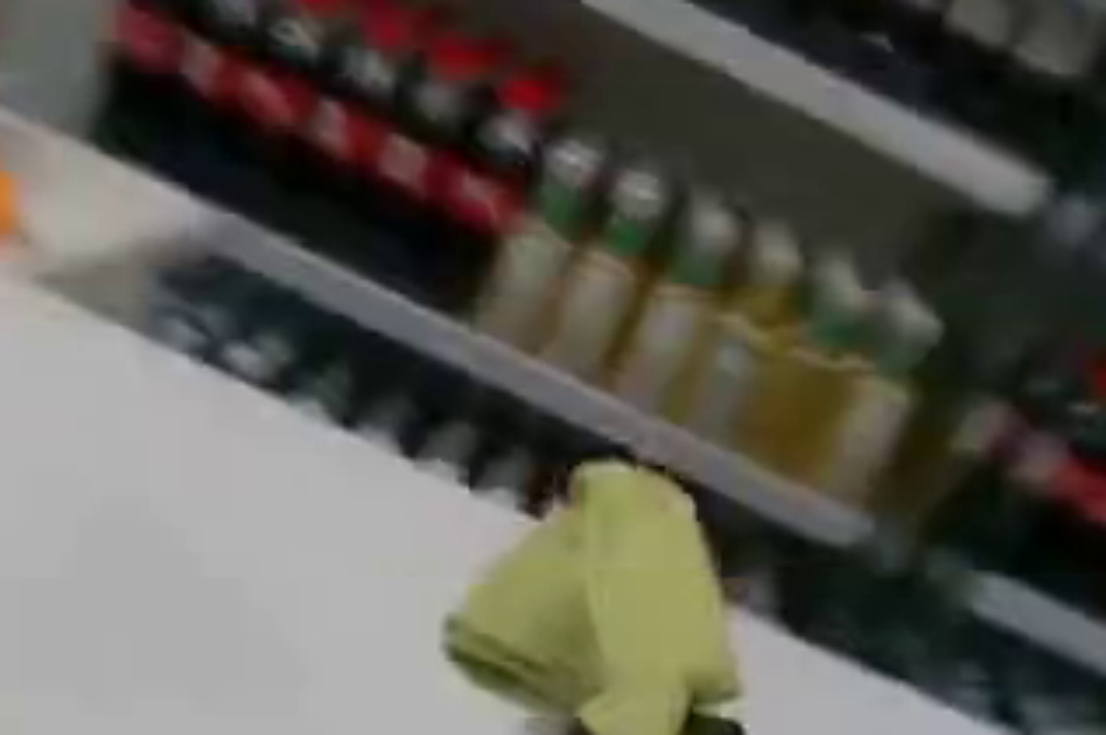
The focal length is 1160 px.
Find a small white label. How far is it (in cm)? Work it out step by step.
Position in the image: (537, 250)
Edges: (502, 336), (544, 228)
Span in pixels = sqrt((544 - 502)^2 + (336 - 228)^2) = 116 px
Actual span: about 11.2 cm
Distance = focal length * actual span / span in pixels = 1160 * 11.2 / 116 = 112.0 cm
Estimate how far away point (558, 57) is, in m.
1.305
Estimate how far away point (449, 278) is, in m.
1.143
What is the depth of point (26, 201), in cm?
72.9
